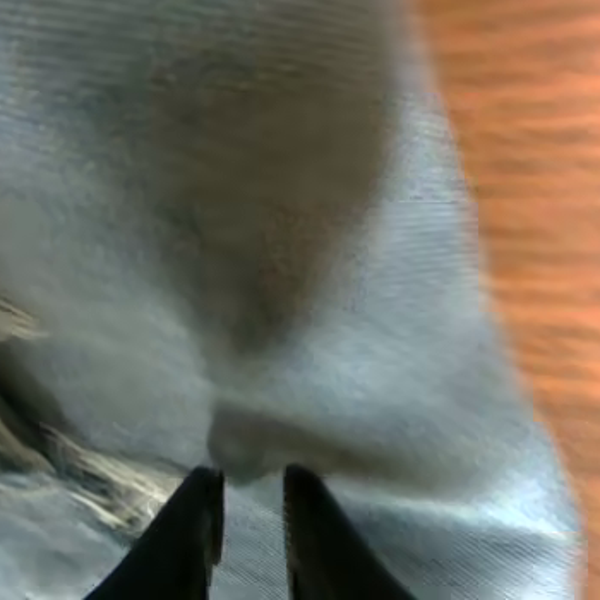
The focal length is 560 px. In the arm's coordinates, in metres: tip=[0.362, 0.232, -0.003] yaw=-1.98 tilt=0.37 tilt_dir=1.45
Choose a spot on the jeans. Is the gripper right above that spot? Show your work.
Jeans: at (158, 151)
Spot straight below the gripper: (260, 476)
Offset right in the image: about -0.014 m
Offset up in the image: about 0.056 m
Image right, in the arm's axes = (cos(yaw), sin(yaw)) = (cos(-1.98), sin(-1.98)) = (-0.398, -0.917)
Image up, in the arm's axes = (-sin(yaw), cos(yaw)) = (0.917, -0.398)
Move = offset right * image right + offset up * image up = -0.014 * (-0.398, -0.917) + 0.056 * (0.917, -0.398) = (0.057, -0.009) m
New position = tip + move = (0.362, 0.232) + (0.057, -0.009) = (0.419, 0.223) m
Distance to move = sqrt(0.057^2 + (-0.009)^2) = 0.058 m
Lined up (within 0.02 m)? 0.058 >= 0.02, so no
